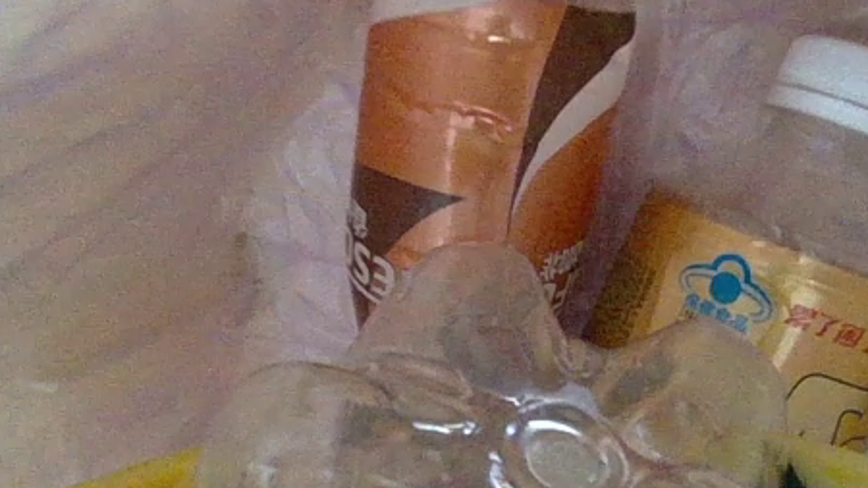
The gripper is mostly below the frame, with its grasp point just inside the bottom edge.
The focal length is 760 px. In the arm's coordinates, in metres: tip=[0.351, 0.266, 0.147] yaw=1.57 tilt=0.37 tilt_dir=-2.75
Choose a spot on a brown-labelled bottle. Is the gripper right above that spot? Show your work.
Brown-labelled bottle: at (479, 174)
Going straight down, the gripper lands at: (500, 481)
Error right in the image ≈ -0.013 m
Error up in the image ≈ 0.032 m
Image right, in the arm's axes = (cos(yaw), sin(yaw)) = (cos(1.57), sin(1.57)) = (0.001, 1.000)
Image up, in the arm's axes = (-sin(yaw), cos(yaw)) = (-1.000, 0.001)
Move = error right × image right + error up × image up = -0.013 × (0.001, 1.000) + 0.032 × (-1.000, 0.001) = (-0.032, -0.013) m
Target = tip + move = (0.351, 0.266) + (-0.032, -0.013) = (0.319, 0.253) m
Distance to move = √((-0.032)² + (-0.013)²) = 0.035 m
Lined up (within 0.02 m)? 0.035 ≥ 0.02, so no
